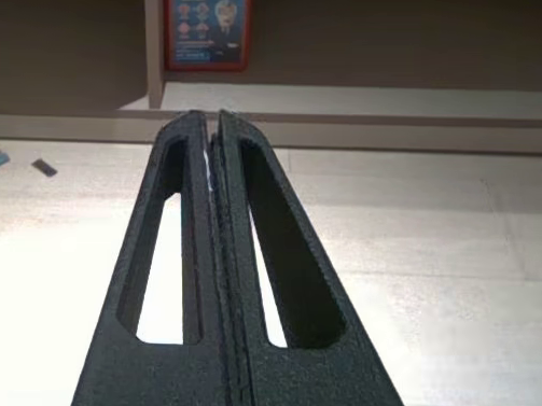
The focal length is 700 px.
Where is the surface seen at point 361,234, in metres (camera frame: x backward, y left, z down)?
(-1.045, -0.124, 0.042)

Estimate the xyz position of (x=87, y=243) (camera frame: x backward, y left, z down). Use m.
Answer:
(-0.977, 0.261, 0.057)

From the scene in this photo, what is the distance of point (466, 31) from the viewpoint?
1.294 meters

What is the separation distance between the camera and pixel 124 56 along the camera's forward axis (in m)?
1.173

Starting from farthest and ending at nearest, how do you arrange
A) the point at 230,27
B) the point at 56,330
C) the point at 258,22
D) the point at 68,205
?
the point at 258,22
the point at 230,27
the point at 68,205
the point at 56,330

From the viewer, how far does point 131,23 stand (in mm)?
1234

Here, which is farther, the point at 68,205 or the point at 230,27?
the point at 230,27

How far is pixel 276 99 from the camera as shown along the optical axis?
1130mm

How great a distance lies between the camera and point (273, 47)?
1.221 metres

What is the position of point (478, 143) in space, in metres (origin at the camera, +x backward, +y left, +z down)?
(-1.175, -0.321, -0.097)

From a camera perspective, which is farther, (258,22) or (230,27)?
(258,22)

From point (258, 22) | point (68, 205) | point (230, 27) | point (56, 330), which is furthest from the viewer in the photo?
point (258, 22)

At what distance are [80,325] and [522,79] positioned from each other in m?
0.809

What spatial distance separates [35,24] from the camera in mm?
1219

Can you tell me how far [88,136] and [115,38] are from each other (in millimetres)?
209

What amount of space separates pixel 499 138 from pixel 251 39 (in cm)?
43.3

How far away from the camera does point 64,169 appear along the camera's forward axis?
107.2cm

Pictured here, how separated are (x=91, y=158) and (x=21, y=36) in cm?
29.4

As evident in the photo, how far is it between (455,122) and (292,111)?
249mm

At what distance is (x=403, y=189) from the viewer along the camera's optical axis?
1.115 metres

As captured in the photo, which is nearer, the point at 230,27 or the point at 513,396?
the point at 513,396

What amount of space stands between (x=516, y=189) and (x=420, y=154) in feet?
0.481

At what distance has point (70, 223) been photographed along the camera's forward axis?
39.43 inches
